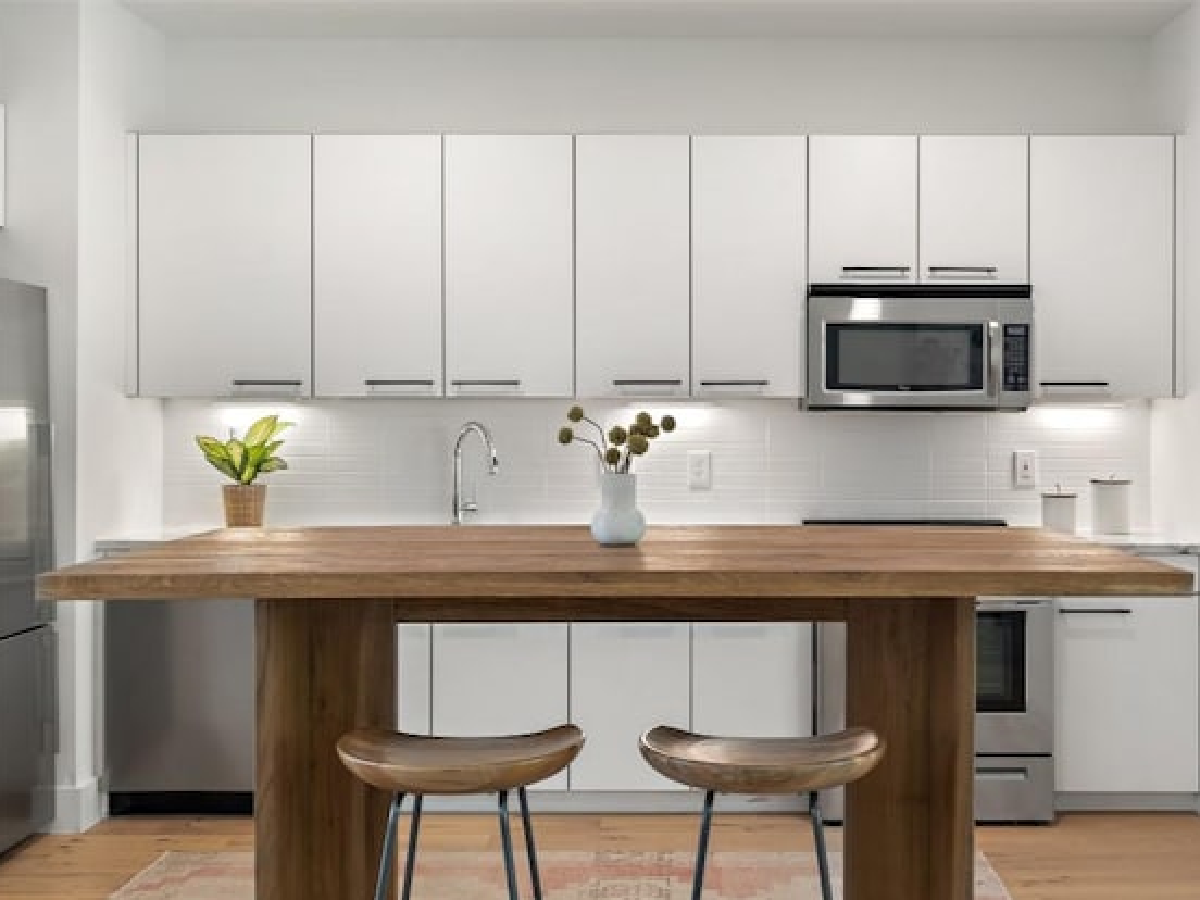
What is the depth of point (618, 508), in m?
2.63
